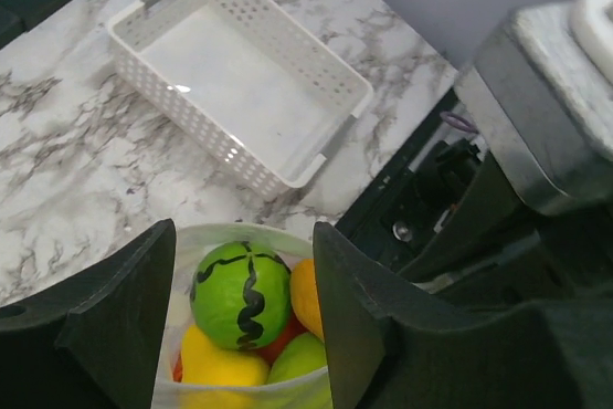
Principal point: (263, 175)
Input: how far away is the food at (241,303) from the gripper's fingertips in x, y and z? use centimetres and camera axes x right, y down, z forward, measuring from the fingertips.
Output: (-0.8, 6.9, 14.7)
